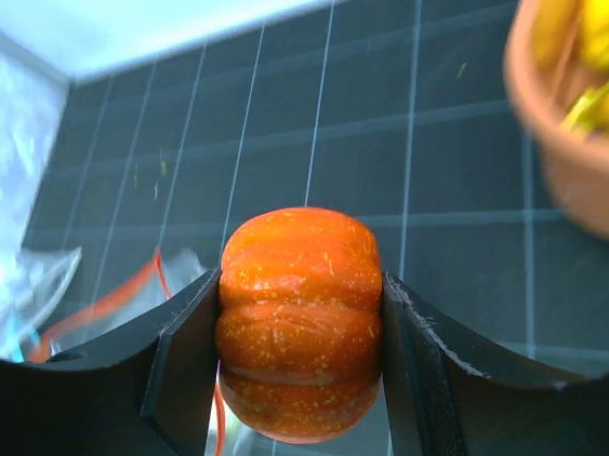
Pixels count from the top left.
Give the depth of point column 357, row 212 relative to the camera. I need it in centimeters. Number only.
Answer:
42.1
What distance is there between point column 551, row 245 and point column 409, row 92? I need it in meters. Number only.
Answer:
0.205
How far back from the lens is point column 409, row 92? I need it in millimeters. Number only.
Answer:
434
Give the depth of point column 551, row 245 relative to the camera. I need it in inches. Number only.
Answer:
13.0
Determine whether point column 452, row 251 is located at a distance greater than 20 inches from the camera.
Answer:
no
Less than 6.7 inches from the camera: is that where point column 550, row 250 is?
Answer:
no
